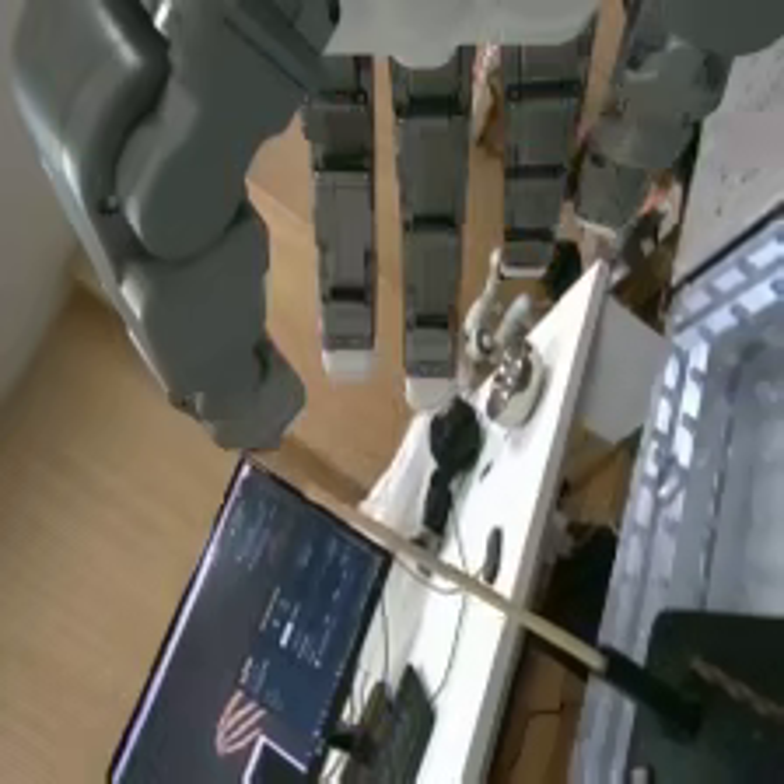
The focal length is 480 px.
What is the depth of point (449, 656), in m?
0.664
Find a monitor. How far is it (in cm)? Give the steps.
Pixel: (250, 680)
Opposite edges: (176, 620), (347, 693)
Span in pixels = √((347 − 176)² + (693 − 620)²) = 186 px
True span ≈ 32.6 cm
Distance from the camera = focal length × true span ÷ span in pixels = 480 × 32.6 ÷ 186 = 84.1 cm
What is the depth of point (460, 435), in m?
0.929
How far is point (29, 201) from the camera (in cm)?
214.2
